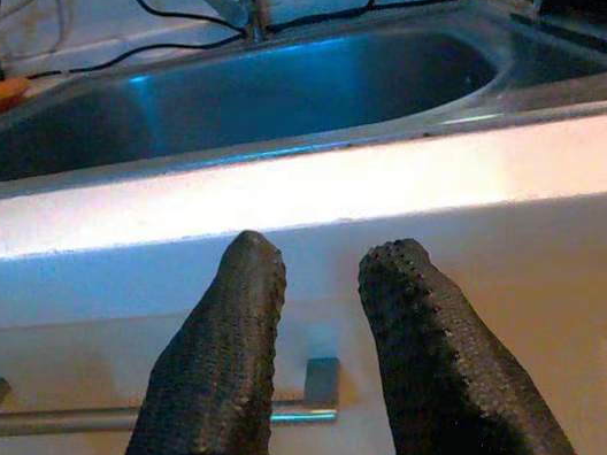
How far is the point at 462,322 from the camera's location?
71 mm

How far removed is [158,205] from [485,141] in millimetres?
127

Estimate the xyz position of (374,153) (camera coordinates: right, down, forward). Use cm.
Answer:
(2.8, -2.9, 18.2)

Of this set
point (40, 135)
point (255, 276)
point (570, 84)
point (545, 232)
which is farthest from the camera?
point (40, 135)

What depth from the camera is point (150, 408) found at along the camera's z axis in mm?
61

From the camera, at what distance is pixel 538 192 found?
137 millimetres

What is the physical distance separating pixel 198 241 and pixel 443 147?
0.319 feet

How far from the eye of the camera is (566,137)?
162mm

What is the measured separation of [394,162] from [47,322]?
0.495 feet

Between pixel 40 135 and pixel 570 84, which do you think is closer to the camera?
pixel 570 84

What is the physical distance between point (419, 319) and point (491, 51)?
0.999 ft

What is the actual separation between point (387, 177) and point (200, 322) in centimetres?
10.9

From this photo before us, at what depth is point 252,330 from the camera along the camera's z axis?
0.070 meters

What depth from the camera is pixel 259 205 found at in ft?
0.544

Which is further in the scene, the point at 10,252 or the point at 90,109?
the point at 90,109

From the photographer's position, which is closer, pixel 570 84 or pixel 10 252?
pixel 10 252

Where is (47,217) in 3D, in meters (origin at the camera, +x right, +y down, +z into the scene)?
(-0.106, -0.004, 0.187)

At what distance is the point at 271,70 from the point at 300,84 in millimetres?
36

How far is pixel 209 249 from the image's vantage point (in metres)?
0.157

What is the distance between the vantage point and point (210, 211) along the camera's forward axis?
0.168m

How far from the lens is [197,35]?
59.0 cm

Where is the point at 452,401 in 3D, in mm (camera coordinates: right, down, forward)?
(20, 24, 63)

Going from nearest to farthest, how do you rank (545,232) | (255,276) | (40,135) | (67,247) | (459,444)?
1. (459,444)
2. (255,276)
3. (545,232)
4. (67,247)
5. (40,135)
